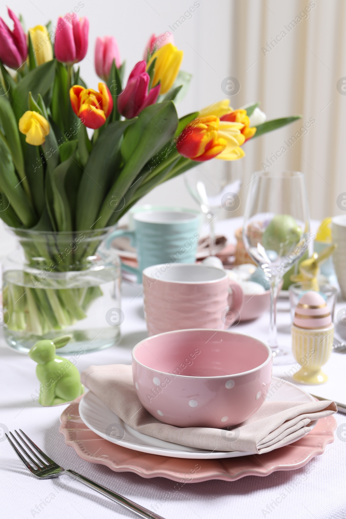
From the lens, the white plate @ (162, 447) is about 712 mm away.
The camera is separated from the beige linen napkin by 700 mm.
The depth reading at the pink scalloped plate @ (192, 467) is 695 mm.
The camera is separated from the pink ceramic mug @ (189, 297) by 957 mm.
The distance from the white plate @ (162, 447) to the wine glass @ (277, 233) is 338 mm.
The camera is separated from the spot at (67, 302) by 1010 mm.
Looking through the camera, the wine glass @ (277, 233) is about 942 mm away.
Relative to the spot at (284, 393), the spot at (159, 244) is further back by 398 mm.
